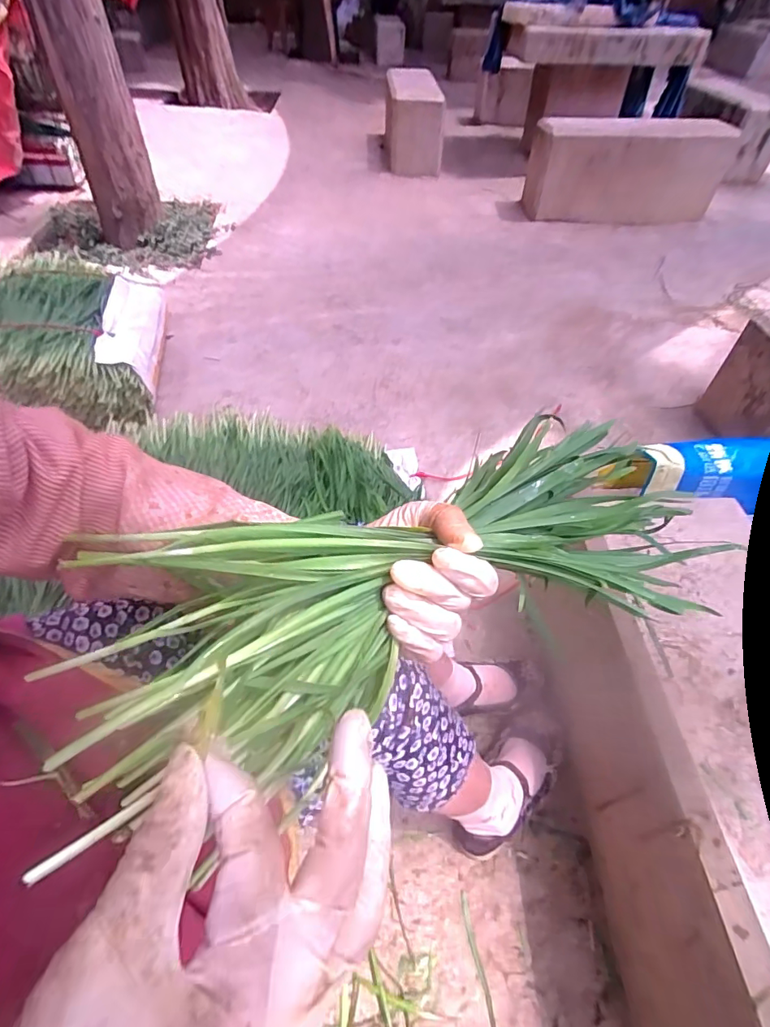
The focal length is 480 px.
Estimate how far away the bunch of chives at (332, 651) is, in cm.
29.9
